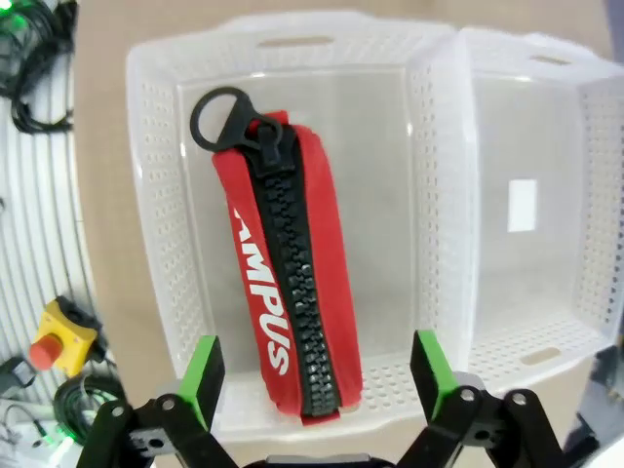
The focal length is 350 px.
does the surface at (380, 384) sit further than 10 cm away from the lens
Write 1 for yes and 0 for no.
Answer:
1
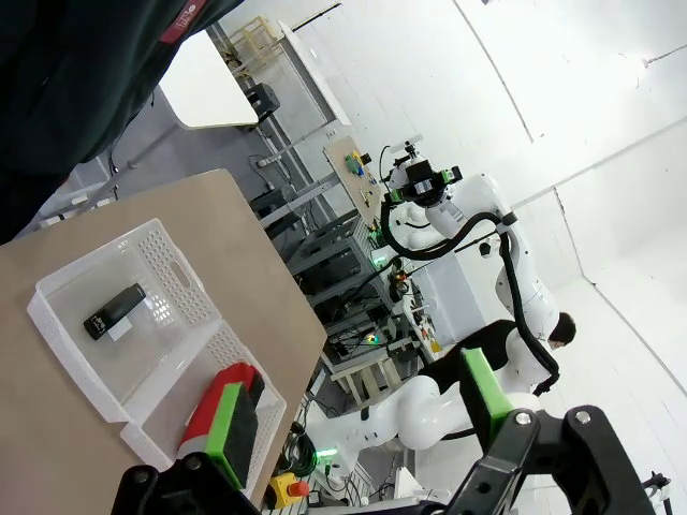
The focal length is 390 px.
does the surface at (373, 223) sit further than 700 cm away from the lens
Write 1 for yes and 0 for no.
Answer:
0
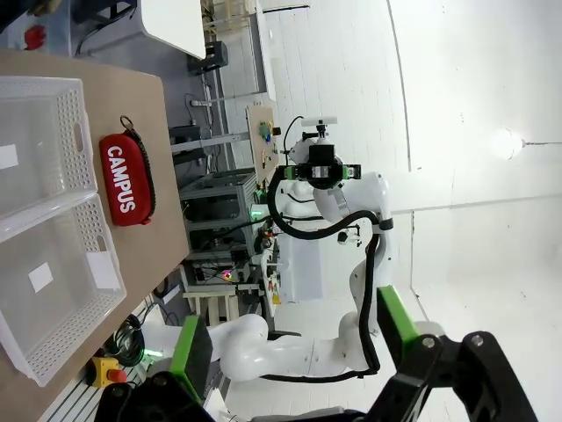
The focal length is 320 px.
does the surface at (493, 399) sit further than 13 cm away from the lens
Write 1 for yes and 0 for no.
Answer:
0
